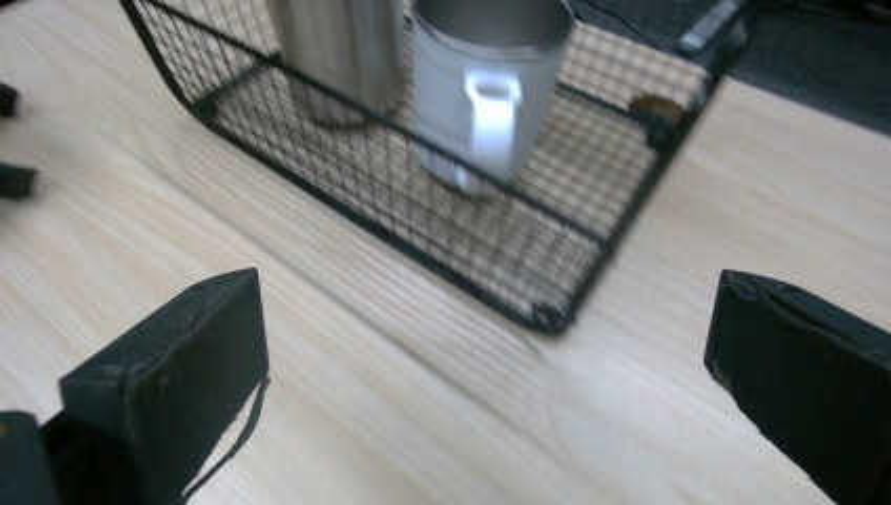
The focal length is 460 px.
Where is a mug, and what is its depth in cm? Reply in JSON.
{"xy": [490, 43], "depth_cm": 23.8}
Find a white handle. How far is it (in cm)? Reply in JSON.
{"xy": [492, 89], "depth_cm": 22.1}
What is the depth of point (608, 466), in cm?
22.1
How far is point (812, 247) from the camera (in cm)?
29.7
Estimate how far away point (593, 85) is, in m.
0.38
